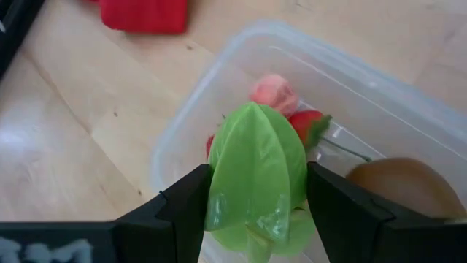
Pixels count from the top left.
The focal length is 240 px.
1. Please report the distance between the fingertips and the green leaf near (317,131). I need it in mm.
roughly 63 mm
2. Depth estimate for the star fruit near (257,175), please. I need it in mm.
roughly 92 mm
